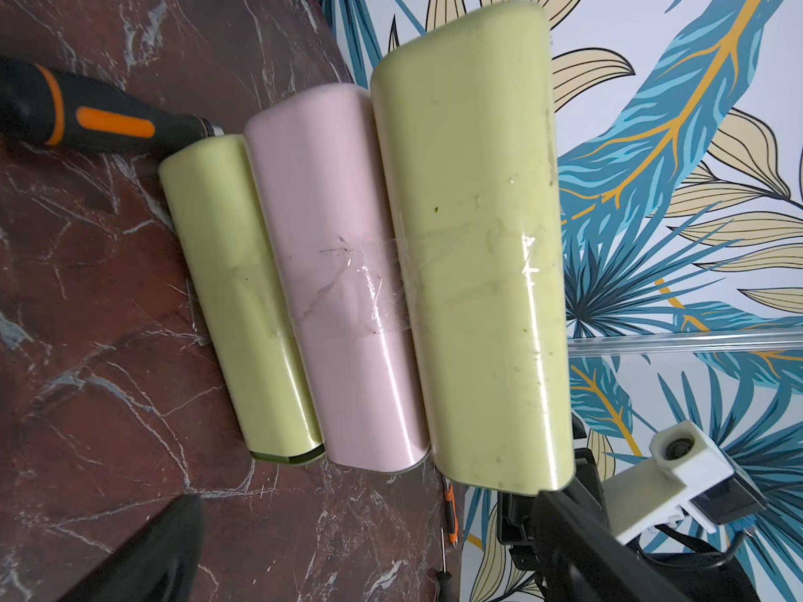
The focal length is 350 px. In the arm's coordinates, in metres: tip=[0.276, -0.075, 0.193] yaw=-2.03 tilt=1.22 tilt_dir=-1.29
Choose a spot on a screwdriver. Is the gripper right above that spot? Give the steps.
Screwdriver: pixel (87, 115)
Going straight down, the gripper lands at: (47, 457)
Offset right in the image ≈ -0.023 m, after correcting for the viewing angle (in raw pixels, the point is right of the landing spot)
Offset up in the image ≈ 0.154 m
Image right, in the arm's axes = (cos(yaw), sin(yaw)) = (cos(-2.03), sin(-2.03)) = (-0.443, -0.896)
Image up, in the arm's axes = (-sin(yaw), cos(yaw)) = (0.896, -0.443)
Move = offset right · image right + offset up · image up = -0.023 · (-0.443, -0.896) + 0.154 · (0.896, -0.443) = (0.148, -0.048) m
Goal = tip + move = (0.276, -0.075) + (0.148, -0.048) = (0.424, -0.123) m
Length of the move = √(0.148² + (-0.048)²) = 0.156 m
Lined up (within 0.02 m)? 0.156 ≥ 0.02, so no
